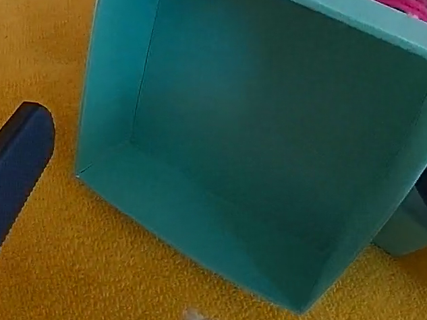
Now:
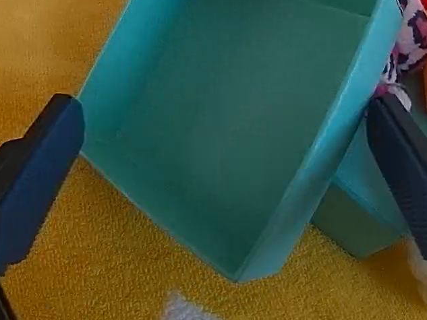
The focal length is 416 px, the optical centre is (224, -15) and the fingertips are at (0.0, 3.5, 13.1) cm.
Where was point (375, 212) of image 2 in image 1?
[410, 214]
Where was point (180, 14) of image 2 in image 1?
[159, 5]
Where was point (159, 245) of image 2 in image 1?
[170, 262]
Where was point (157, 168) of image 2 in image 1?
[156, 181]
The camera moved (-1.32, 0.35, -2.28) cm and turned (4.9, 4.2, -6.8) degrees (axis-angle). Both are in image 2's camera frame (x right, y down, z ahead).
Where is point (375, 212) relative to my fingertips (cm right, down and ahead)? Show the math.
Same point in image 1: (410, 214)
Lens distortion: large, but it mostly cancels out here
Corrected for the turn = (410, 214) rotated by (-4.9, -4.2, 6.8) degrees = (353, 275)
Disparity in y = 275 − 212 = 63 px
Pixels from centre = 275 − (-15) = 290 px
Depth = (focal length × move down − pixels from centre × move ahead) / disparity = (416 × 0.35 − 290 × (-2.28)) / 63 = (145.6 − (-661.2)) / 63 = 806.8 / 63 = 12.8 cm
Right of the camera ≈ 5.5 cm
Down from the camera ≈ 8.3 cm
From the fingertips = (right, down, depth) − fingertips = (5.5, 8.3, 12.8) − (0.0, 3.5, 13.1) = (5.5, 4.8, -0.3) cm
Is that point where the fingertips would close? no
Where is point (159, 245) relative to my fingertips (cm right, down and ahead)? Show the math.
Same point in image 1: (170, 262)
Lens distortion: too large to triangulate
Estimated depth ≈ 12.6 cm
Right of the camera ≈ -2.3 cm
Down from the camera ≈ 9.2 cm
From the fingertips = (right, down, depth) − fingertips = (-2.3, 9.2, 12.6) − (0.0, 3.5, 13.1) = (-2.3, 5.7, -0.5) cm
Is that point where the fingertips would close? no
